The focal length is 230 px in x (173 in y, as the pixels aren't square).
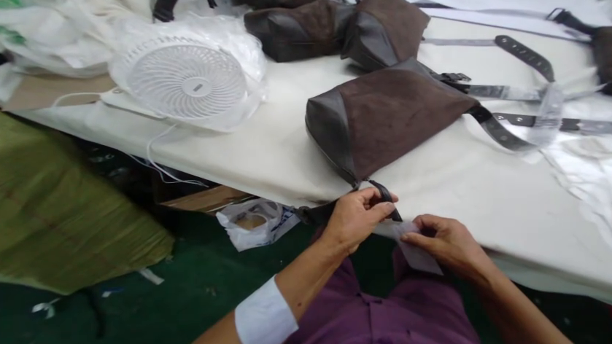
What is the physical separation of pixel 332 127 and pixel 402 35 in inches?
15.66

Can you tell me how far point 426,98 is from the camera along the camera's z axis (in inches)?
13.83

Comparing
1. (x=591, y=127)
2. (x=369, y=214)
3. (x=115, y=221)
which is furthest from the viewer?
(x=115, y=221)

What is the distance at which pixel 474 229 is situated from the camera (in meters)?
0.358

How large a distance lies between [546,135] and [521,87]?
0.555 ft

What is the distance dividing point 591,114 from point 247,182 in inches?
31.61

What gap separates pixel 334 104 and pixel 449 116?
22.0 centimetres

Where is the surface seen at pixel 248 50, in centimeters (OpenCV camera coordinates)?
(-12.3, -34.9, 48.4)

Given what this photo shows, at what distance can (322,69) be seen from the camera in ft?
1.912

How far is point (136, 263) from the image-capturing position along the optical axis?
1129mm

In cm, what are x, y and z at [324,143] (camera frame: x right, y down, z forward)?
(3.2, -6.0, 35.7)

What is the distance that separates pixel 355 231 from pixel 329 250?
1.66 inches

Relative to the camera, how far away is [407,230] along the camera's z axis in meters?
0.326

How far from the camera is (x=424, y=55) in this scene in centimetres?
58.3

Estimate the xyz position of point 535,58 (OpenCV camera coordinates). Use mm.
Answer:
(636, -416, 510)

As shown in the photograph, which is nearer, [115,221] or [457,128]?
[457,128]

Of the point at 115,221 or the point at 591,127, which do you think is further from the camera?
the point at 115,221

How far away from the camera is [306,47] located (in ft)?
1.843

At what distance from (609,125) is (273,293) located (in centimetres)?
76.2

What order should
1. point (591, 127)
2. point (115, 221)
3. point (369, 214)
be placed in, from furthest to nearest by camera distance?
1. point (115, 221)
2. point (591, 127)
3. point (369, 214)

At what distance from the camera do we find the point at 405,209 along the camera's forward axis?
372mm

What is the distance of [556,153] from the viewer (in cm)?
39.5
